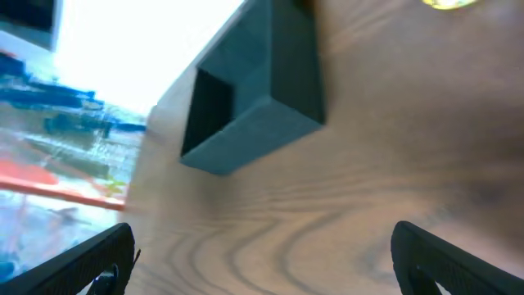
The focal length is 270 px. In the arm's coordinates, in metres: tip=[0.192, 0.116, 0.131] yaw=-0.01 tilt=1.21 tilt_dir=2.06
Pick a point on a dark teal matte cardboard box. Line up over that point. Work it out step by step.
Dark teal matte cardboard box: at (257, 109)
Going straight down, the gripper lands at: (432, 272)
Offset right in the image ≈ -0.085 m
Offset up in the image ≈ 0.147 m
Image right, in the arm's axes = (cos(yaw), sin(yaw)) = (cos(-0.01), sin(-0.01)) = (1.000, -0.010)
Image up, in the arm's axes = (-sin(yaw), cos(yaw)) = (0.010, 1.000)
Move = offset right × image right + offset up × image up = -0.085 × (1.000, -0.010) + 0.147 × (0.010, 1.000) = (-0.084, 0.148) m
Target = tip + move = (0.192, 0.116) + (-0.084, 0.148) = (0.108, 0.264) m
Length of the move = √((-0.084)² + 0.148²) = 0.170 m
Lined up before the move (within 0.02 m)? 0.170 ≥ 0.02, so no
